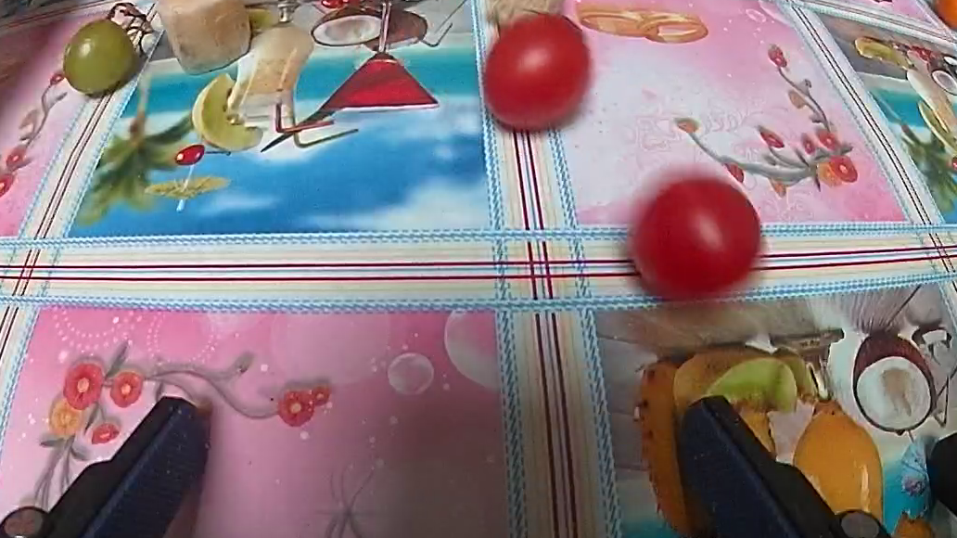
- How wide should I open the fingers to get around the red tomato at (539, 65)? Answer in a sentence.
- The real-world width of the red tomato at (539, 65) is close to 29 mm.
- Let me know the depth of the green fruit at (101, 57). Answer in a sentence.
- Along the camera's viewing axis, the green fruit at (101, 57) is 164 mm out.
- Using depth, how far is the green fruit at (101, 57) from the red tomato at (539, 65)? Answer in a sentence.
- A string stretched from the green fruit at (101, 57) to the red tomato at (539, 65) would measure 145 mm.
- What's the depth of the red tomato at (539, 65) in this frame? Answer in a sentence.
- The camera depth at the red tomato at (539, 65) is 140 mm.
